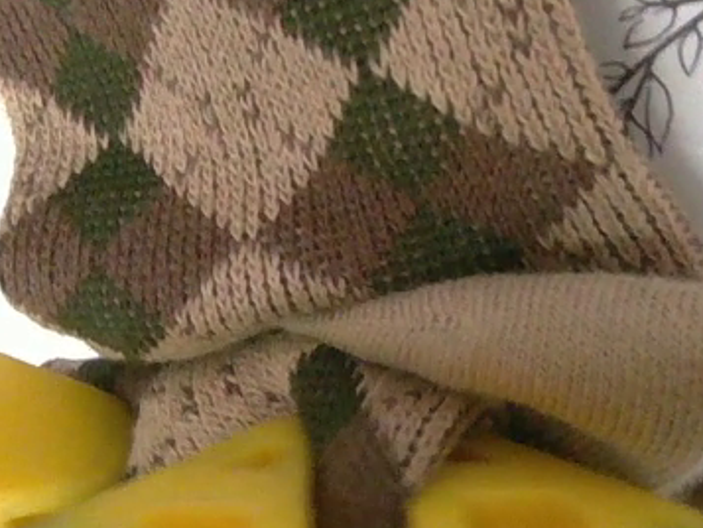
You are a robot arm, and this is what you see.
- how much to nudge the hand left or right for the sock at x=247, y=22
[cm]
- 1.2 cm left.
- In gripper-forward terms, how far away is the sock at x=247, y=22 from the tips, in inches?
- Around 0.4 in.
